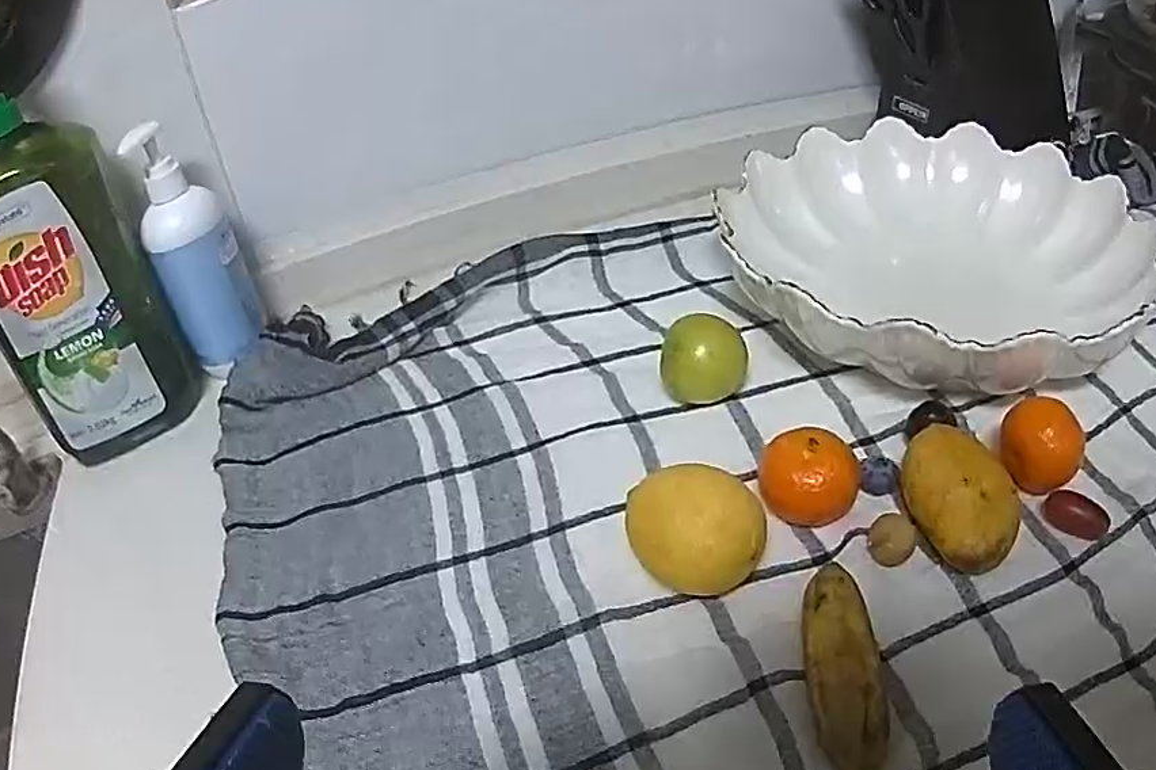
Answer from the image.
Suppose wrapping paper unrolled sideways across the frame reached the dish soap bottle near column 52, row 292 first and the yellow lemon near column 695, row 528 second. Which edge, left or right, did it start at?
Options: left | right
left
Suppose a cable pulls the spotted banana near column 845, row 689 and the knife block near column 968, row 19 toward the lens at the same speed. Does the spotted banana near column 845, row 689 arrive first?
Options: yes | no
yes
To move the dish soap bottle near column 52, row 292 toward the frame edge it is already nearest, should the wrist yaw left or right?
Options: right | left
right
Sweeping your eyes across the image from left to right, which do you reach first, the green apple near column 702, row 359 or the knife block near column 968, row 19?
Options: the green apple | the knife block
the green apple
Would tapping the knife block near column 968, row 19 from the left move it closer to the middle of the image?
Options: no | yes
no
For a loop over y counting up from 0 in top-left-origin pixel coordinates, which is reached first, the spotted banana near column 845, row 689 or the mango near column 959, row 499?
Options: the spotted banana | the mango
the mango
